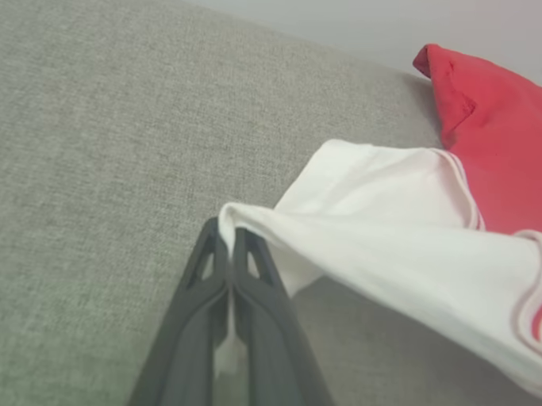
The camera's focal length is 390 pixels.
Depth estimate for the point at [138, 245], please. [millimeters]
137 mm.
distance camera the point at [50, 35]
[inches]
7.8 in.
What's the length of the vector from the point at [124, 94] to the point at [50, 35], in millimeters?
61 mm.
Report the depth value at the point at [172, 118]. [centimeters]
18.5 cm.
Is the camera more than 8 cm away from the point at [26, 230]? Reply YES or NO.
YES.
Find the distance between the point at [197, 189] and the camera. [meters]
0.162 m.
